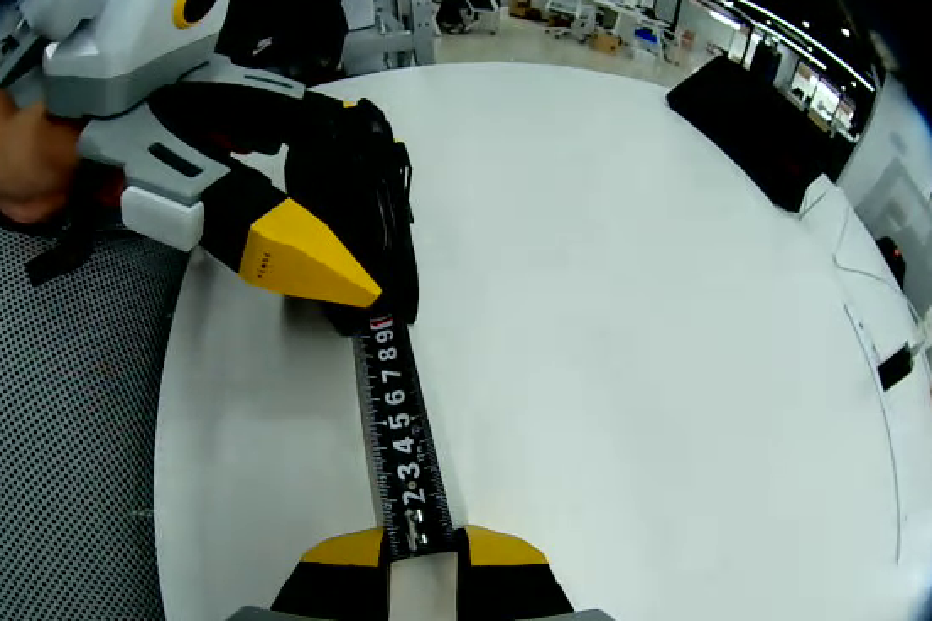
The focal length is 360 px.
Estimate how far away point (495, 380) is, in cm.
15.4
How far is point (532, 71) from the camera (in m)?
0.328
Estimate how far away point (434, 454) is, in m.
0.117
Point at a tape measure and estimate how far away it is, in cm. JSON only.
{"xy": [417, 529], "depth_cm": 10.5}
